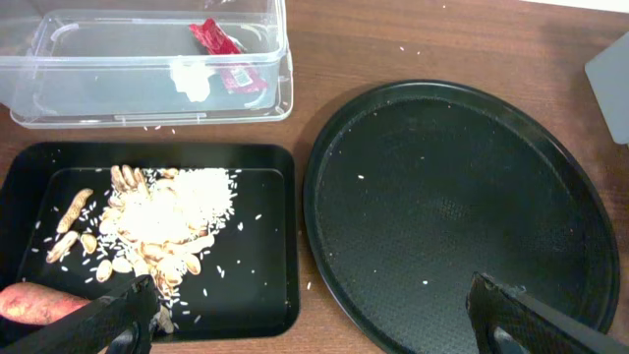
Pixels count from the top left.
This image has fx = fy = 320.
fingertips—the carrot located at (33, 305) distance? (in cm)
29.1 cm

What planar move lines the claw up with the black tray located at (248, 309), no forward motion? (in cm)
left 6.4 cm, down 17.3 cm

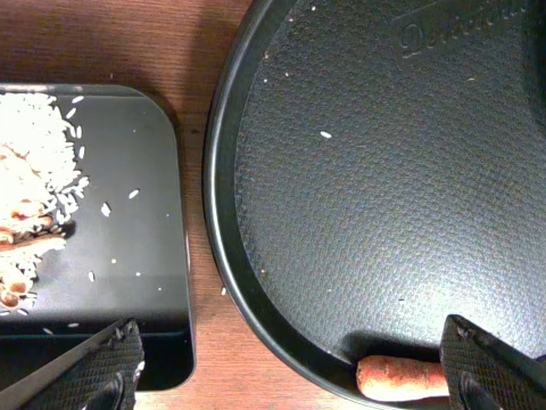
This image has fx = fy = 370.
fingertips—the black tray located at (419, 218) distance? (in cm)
17.4 cm

